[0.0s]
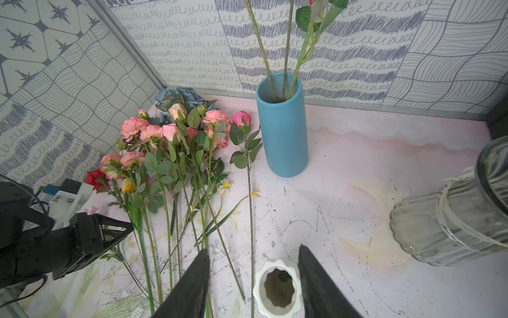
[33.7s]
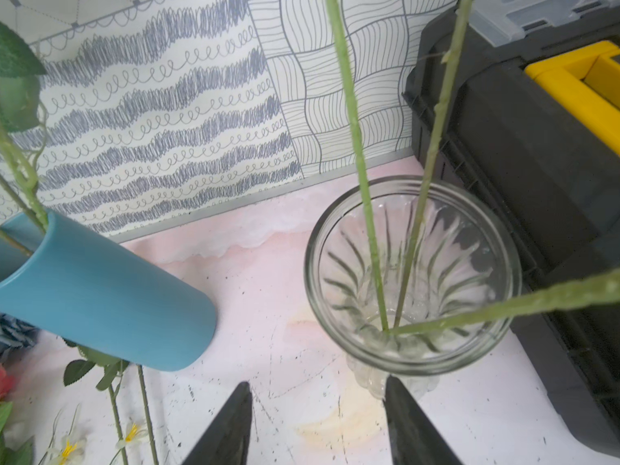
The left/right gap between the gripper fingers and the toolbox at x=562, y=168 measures 17 centimetres right.
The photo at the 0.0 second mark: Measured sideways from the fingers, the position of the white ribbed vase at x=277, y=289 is 3 centimetres right.
